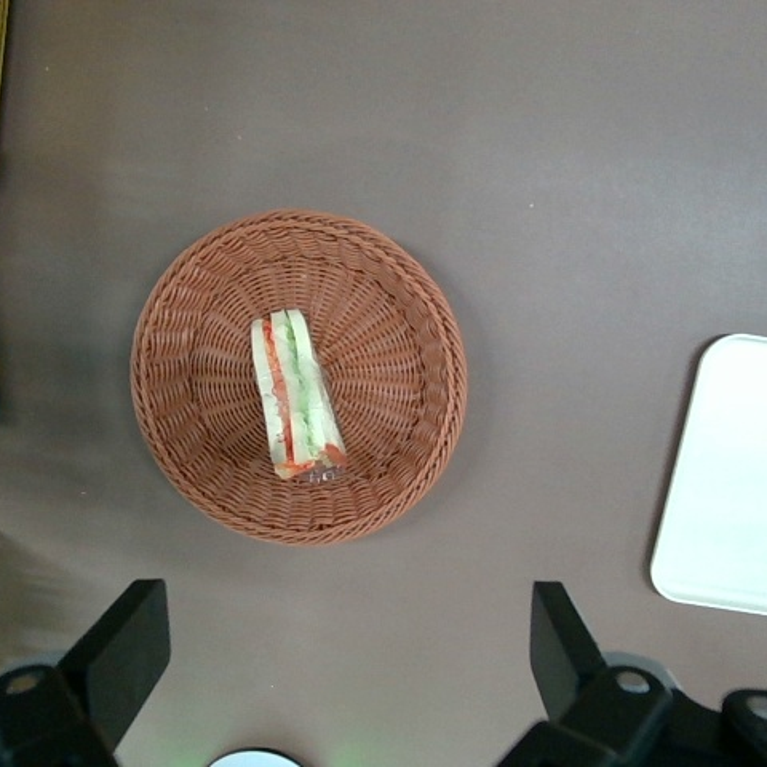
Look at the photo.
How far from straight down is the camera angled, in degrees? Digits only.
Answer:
11
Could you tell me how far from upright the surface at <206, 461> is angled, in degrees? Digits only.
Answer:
38
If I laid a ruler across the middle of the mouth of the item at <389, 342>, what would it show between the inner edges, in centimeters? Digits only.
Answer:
27.5
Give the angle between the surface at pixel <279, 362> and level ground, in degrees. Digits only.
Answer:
43
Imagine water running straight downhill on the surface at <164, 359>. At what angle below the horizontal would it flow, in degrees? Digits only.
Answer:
61
